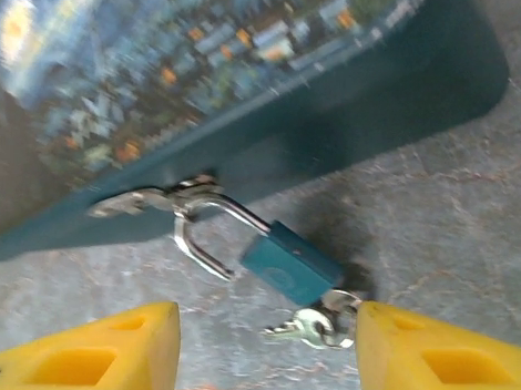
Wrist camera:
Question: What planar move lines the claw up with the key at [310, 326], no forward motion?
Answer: The offset is 0.014 metres right and 0.041 metres down.

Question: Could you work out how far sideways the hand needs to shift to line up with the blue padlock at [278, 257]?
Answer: Estimate: 0.003 metres right.

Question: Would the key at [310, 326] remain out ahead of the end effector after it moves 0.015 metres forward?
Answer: yes

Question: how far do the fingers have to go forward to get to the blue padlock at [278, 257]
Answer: Close to 0.031 metres.

